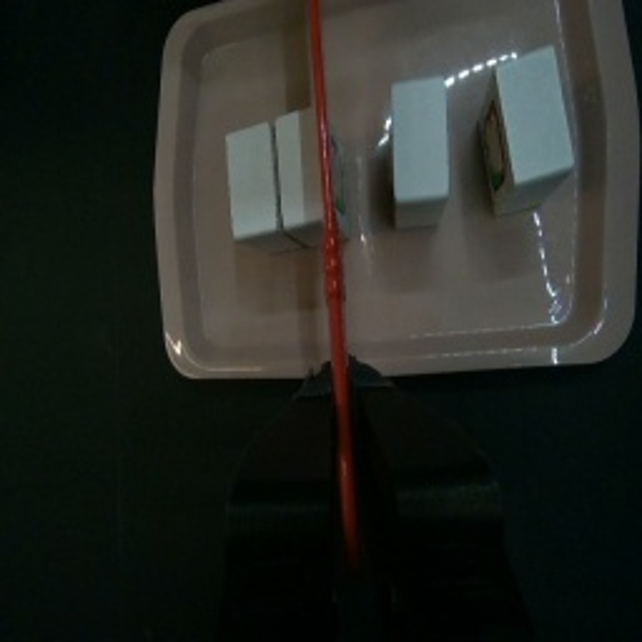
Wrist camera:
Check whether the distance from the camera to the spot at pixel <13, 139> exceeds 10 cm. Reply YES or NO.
YES
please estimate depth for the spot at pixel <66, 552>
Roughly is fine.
22 cm
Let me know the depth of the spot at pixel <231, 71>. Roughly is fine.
21 cm
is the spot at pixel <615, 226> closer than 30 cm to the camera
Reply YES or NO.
YES
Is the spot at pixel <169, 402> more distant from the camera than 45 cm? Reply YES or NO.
NO
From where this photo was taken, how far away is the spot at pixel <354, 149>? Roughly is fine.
19 cm
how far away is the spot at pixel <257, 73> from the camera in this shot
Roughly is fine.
21 cm
